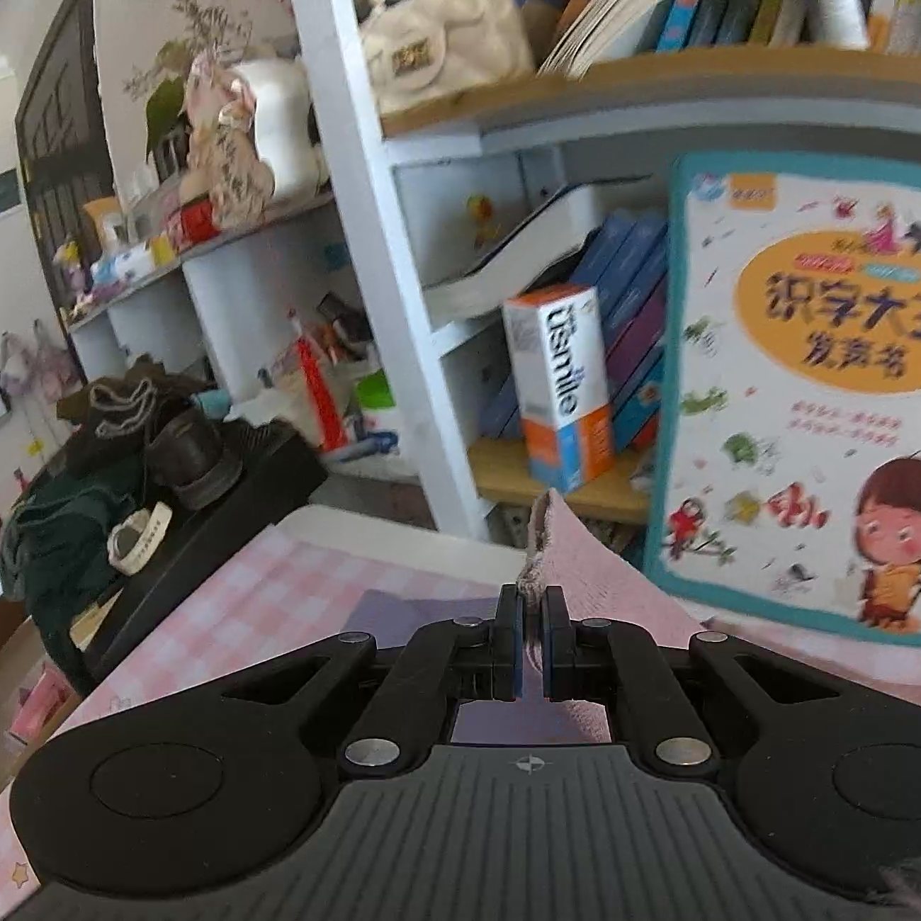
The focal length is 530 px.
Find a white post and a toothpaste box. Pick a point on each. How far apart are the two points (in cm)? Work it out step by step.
White post: at (345, 113), depth: about 27.3 cm
Toothpaste box: at (553, 327), depth: about 33.4 cm
Offset in the image plane: about 19.6 cm
Depth offset = 33.4 - 27.3 = 6.1 cm
Distance = sqrt(offset in the image plane^2 + depth offset^2) = sqrt(19.6^2 + 6.1^2) = 20.5 cm
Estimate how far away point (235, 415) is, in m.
0.596
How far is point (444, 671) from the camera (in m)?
0.077
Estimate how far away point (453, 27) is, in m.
0.233
